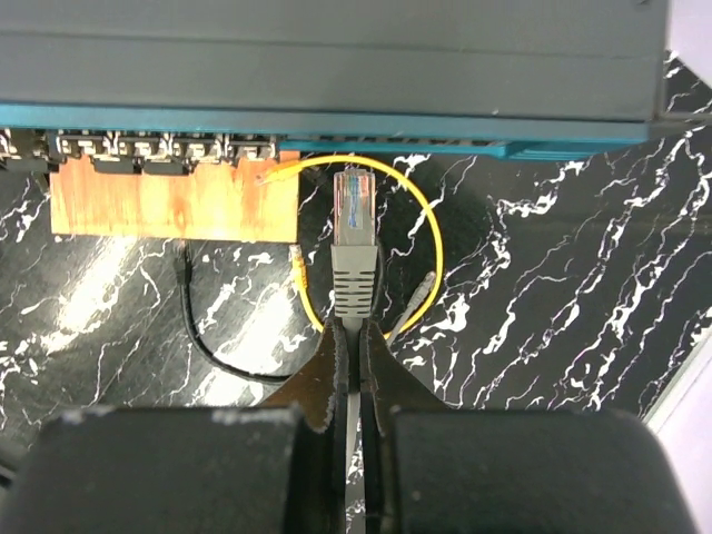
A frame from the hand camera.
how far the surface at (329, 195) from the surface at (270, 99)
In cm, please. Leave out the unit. 32.2
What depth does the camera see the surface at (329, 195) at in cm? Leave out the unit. 42.7
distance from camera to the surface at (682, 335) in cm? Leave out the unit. 48.9
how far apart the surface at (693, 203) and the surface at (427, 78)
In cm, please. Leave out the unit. 50.4
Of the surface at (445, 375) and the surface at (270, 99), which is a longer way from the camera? surface at (445, 375)
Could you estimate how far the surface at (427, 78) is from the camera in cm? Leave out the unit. 10.9
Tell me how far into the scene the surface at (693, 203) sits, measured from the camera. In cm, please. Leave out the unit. 47.2
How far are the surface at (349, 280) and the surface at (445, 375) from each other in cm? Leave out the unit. 36.4
